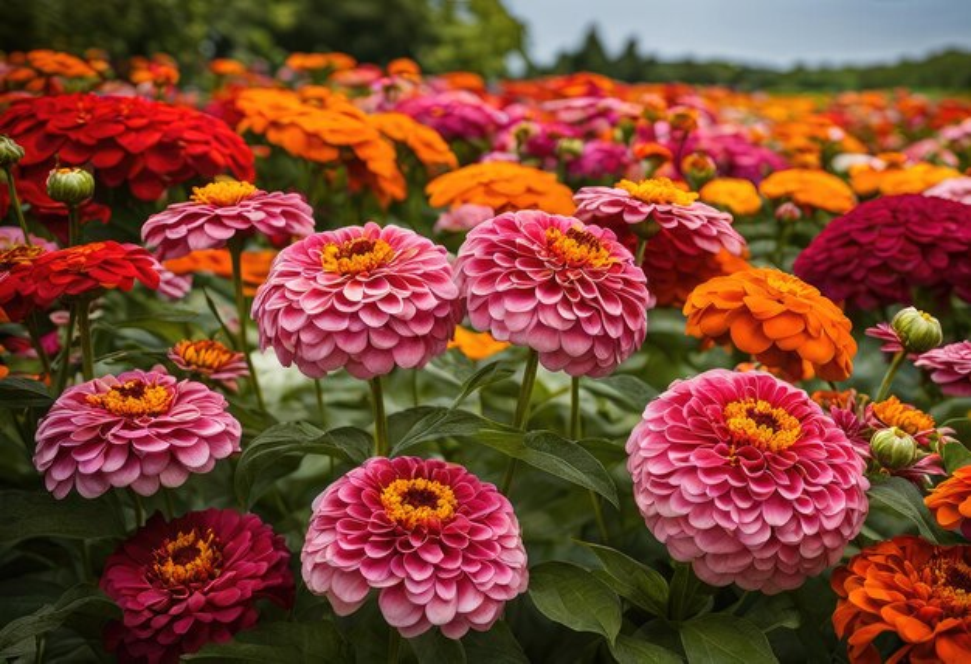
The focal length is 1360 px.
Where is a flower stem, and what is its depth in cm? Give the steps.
Position in the image: (244, 317)
Edges: (233, 238), (262, 410)
Span in the image = √((262 - 233)² + (410 - 238)²) = 174 px
Physical span ≈ 9.1 cm
Distance from the camera = focal length · physical span / span in the image = 1360 · 9.1 / 174 = 71.1 cm
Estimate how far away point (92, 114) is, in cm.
80.0
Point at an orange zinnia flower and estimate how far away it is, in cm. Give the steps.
Position in the image: (774, 323)
Edges: (692, 292), (855, 351)
Span in the image = √((855 - 692)² + (351 - 292)²) = 173 px
Physical span ≈ 8.2 cm
Distance from the camera = focal length · physical span / span in the image = 1360 · 8.2 / 173 = 64.5 cm
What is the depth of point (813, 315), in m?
0.64
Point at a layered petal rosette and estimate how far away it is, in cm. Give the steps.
Position in the image: (745, 481)
Edges: (646, 416), (847, 540)
Span in the image = √((847 - 646)² + (540 - 416)²) = 236 px
Physical span ≈ 10.2 cm
Distance from the camera = focal length · physical span / span in the image = 1360 · 10.2 / 236 = 58.8 cm
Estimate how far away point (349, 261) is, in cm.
62.0
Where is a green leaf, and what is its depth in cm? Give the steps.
Position in the image: (295, 446)
Edges: (236, 467), (365, 432)
Span in the image = √((365 - 236)² + (467 - 432)²) = 134 px
Physical span ≈ 6.3 cm
Distance from the camera = focal length · physical span / span in the image = 1360 · 6.3 / 134 = 63.9 cm
